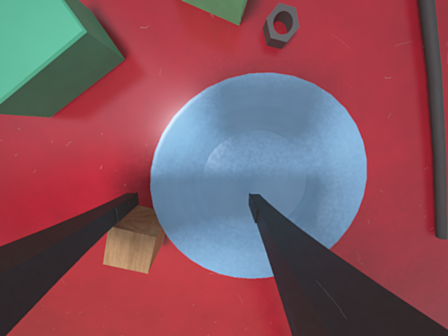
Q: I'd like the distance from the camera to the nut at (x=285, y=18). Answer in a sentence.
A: The depth is 4.2 inches.
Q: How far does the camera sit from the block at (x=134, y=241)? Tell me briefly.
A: 4.4 inches from the camera.
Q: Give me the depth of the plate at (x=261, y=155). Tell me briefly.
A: 5.1 inches.
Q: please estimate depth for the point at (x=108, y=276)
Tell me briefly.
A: 6.2 inches from the camera.
